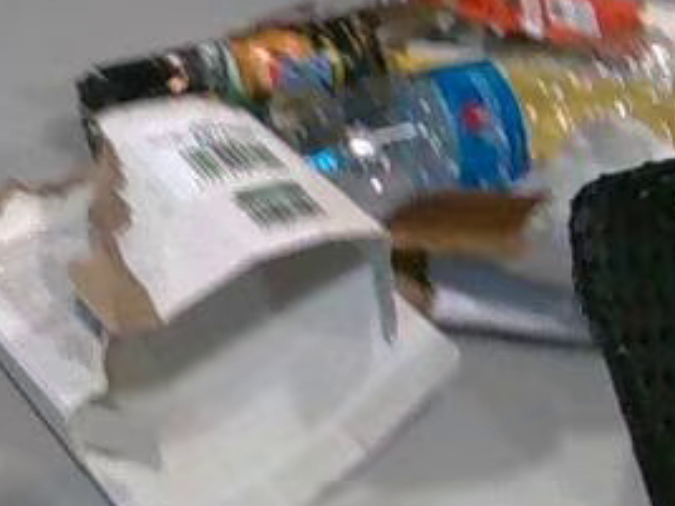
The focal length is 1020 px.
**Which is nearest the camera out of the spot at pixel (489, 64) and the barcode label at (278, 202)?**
the barcode label at (278, 202)

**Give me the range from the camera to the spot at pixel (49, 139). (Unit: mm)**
334 mm

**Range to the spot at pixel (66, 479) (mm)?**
236 mm

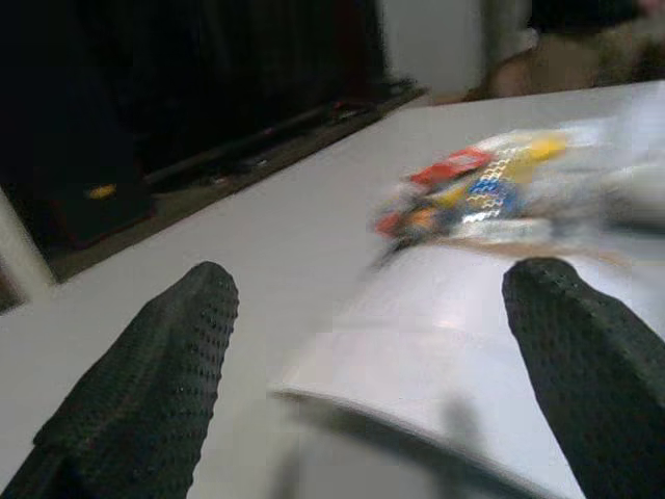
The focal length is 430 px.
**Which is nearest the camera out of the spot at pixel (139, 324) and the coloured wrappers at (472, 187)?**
the spot at pixel (139, 324)

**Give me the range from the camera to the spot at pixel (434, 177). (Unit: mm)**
485 mm

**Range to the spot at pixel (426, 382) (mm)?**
202 mm

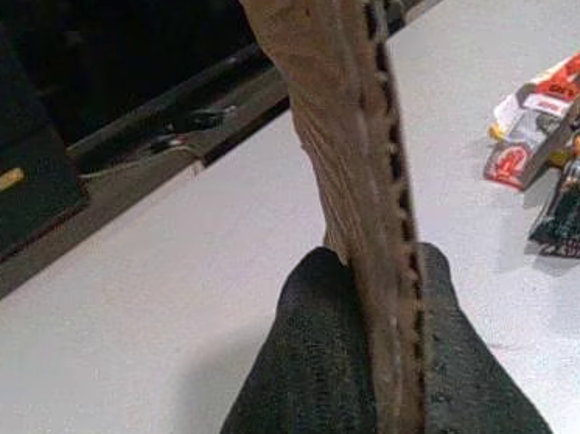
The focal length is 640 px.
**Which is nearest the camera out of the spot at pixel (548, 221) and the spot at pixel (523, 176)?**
the spot at pixel (548, 221)

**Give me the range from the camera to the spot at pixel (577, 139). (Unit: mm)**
373 mm

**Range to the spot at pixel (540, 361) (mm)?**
282 mm

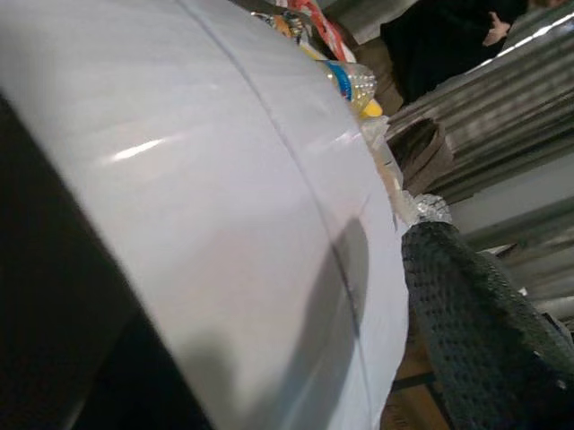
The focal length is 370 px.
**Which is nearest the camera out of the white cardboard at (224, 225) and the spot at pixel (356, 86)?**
the white cardboard at (224, 225)

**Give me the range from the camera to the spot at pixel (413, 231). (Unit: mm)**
91 mm

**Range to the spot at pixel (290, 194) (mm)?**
79 mm

